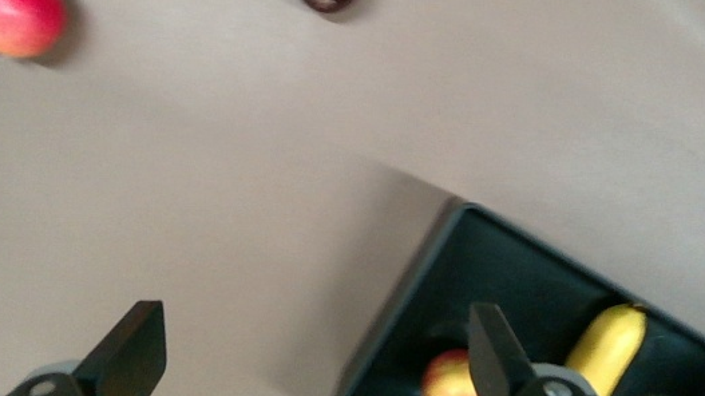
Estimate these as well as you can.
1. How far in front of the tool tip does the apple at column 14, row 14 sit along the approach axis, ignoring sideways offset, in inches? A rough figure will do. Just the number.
12
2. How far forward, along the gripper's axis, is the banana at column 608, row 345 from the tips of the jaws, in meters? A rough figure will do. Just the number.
0.27
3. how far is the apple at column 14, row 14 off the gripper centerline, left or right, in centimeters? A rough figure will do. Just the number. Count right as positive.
-29
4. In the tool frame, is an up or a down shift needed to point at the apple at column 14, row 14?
up
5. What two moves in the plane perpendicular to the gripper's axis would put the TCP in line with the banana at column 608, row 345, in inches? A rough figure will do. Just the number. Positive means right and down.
[9, 6]
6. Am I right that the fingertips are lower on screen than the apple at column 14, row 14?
yes
